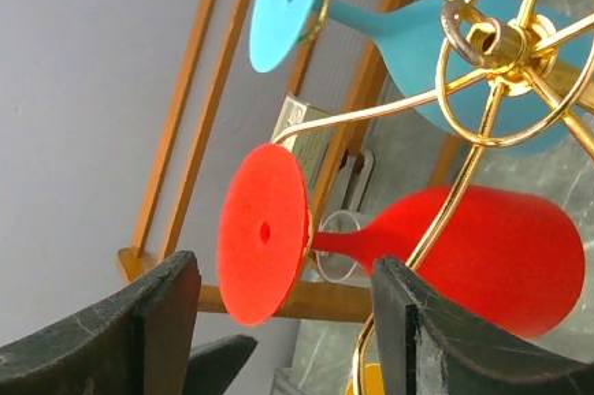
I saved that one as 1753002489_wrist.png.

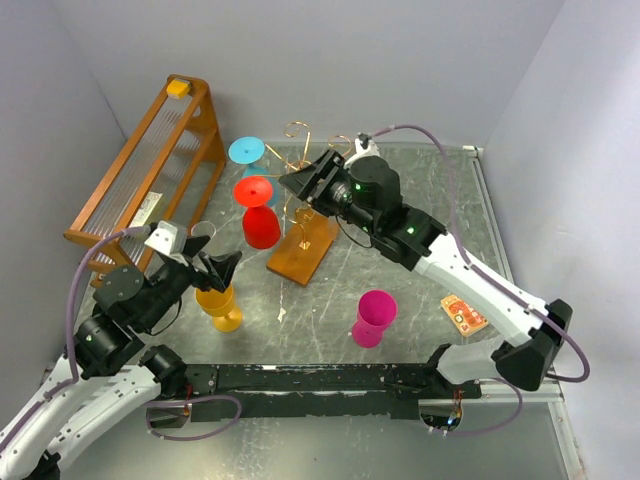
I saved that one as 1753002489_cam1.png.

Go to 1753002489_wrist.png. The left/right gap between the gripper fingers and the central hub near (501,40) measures 5.7 centimeters to the right.
